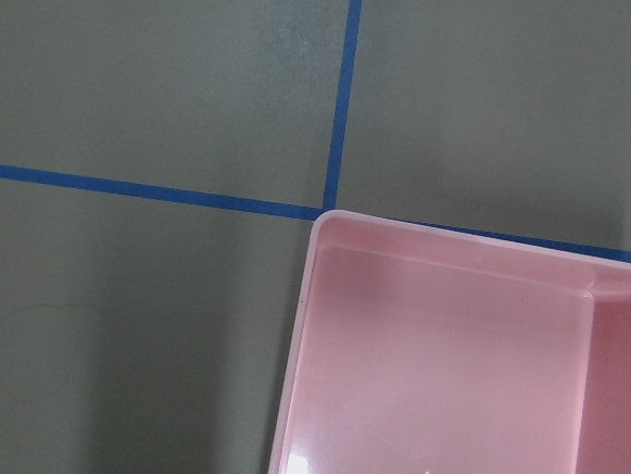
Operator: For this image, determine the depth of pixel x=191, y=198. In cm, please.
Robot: 38 cm
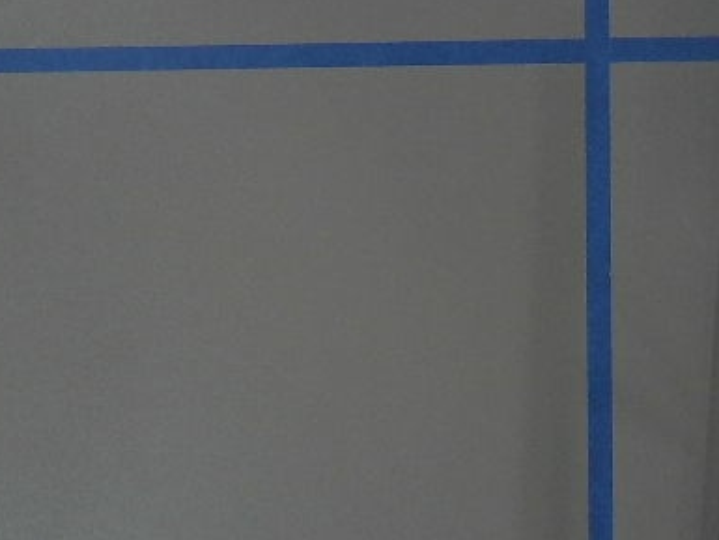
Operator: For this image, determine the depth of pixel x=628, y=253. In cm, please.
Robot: 36 cm
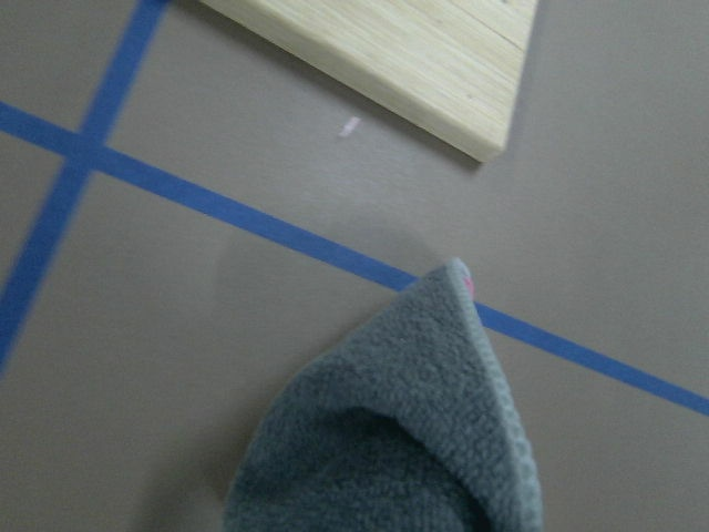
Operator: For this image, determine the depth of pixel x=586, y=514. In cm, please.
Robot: 25 cm
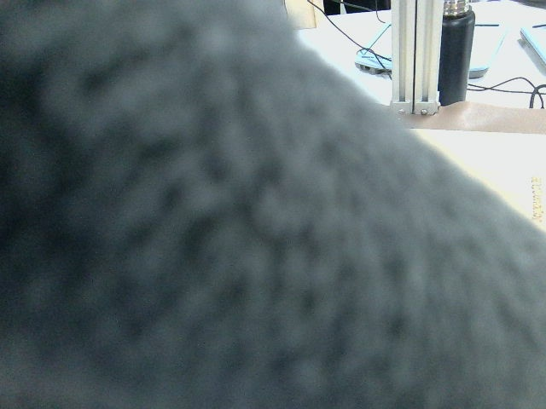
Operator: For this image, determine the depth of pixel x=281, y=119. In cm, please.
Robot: 6 cm
